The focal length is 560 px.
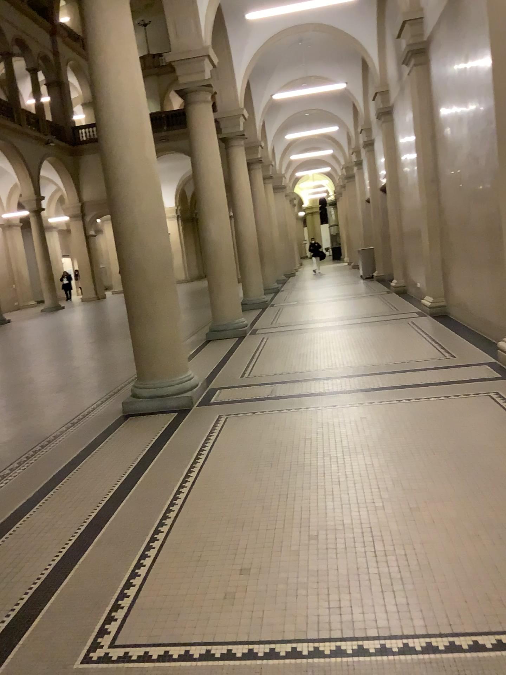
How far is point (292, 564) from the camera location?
8.39 ft

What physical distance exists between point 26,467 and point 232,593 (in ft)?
8.21

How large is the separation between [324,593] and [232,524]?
2.60 feet

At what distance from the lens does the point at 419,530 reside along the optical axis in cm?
271

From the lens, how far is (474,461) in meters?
3.41

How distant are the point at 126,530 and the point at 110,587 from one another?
0.53m

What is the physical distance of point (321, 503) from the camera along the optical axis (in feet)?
10.2

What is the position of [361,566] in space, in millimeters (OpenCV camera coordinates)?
(482, 1044, 2475)

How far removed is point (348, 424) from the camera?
14.3ft

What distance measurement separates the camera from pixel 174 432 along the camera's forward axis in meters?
4.63

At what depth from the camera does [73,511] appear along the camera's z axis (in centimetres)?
339

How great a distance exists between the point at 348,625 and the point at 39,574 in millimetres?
1520

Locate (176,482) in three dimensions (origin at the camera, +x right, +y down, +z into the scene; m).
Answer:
(-0.49, 0.99, 3.63)

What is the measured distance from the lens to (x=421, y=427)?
161 inches

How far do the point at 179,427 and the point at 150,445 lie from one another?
1.37ft

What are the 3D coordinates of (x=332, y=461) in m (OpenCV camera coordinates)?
(0.53, 0.86, 3.68)

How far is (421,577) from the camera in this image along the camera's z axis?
234 centimetres
